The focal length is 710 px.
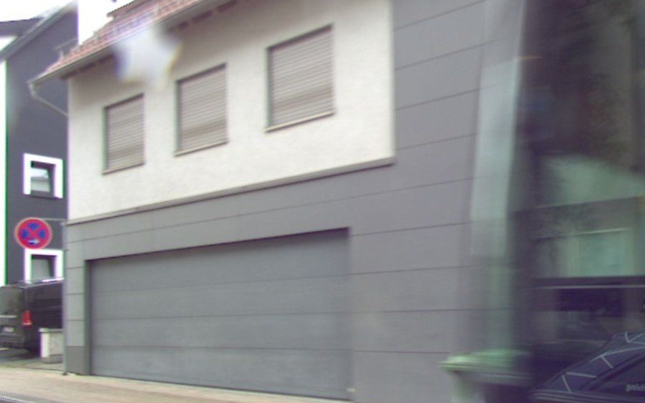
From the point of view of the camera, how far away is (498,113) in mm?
2231

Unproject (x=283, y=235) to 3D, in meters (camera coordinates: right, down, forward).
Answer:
(-0.51, 0.50, 10.53)

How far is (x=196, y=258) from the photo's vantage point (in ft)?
39.9

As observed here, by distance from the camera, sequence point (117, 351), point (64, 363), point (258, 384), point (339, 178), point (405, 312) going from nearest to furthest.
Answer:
point (405, 312) → point (339, 178) → point (258, 384) → point (117, 351) → point (64, 363)

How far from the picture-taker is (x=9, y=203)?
22.2 metres

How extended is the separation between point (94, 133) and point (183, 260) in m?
3.78

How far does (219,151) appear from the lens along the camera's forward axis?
11.9 meters

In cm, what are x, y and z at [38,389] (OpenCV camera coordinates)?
(-500, 332, 1348)

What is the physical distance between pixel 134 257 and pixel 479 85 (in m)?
11.9

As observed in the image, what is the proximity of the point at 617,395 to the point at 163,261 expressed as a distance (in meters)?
8.36

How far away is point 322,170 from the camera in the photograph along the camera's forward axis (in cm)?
1019

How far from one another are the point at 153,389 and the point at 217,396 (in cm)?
176

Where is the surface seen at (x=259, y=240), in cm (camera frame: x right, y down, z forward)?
(-91, 59, 1110)

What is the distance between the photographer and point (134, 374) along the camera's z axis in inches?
521

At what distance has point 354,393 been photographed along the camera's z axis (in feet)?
30.3

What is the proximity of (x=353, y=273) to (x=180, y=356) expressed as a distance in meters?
4.36

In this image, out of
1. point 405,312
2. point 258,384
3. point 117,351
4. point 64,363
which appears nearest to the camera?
point 405,312

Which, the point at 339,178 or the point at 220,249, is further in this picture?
the point at 220,249

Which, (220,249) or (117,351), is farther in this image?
(117,351)

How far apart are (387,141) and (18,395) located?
7545mm

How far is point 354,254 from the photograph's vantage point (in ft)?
31.1

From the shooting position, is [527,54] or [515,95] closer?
[527,54]

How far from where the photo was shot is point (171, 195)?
12.7 metres
